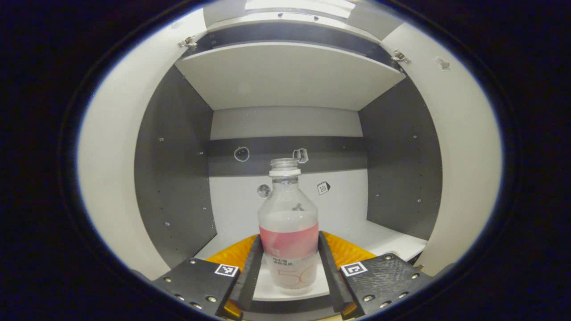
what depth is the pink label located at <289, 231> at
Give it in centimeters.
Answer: I'd estimate 11.2 cm.
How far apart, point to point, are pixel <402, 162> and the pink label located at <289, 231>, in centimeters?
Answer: My estimate is 34.5 cm.
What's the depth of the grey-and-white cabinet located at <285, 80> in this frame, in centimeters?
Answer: Somewhere near 29.1 cm.
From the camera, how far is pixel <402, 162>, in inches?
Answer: It's about 10.8 in away.
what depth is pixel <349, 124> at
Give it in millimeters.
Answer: Pixel <349, 124> sits about 447 mm away.
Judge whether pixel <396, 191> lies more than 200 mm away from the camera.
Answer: yes
